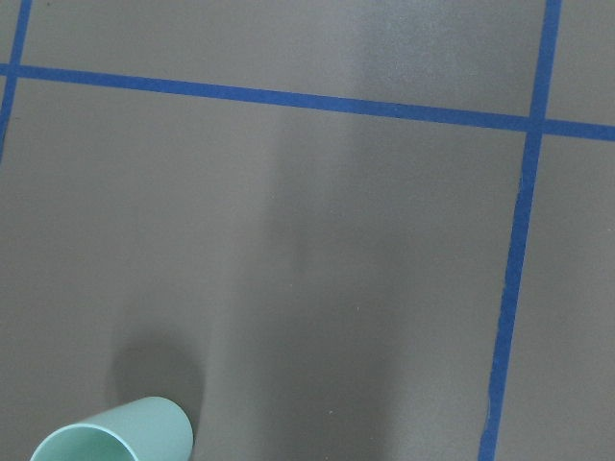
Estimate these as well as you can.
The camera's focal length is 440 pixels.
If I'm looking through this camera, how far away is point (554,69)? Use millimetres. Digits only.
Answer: 294
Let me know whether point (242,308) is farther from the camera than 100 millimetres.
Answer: Yes.
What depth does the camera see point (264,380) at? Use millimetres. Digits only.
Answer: 314
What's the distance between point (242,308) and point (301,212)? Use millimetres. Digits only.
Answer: 81
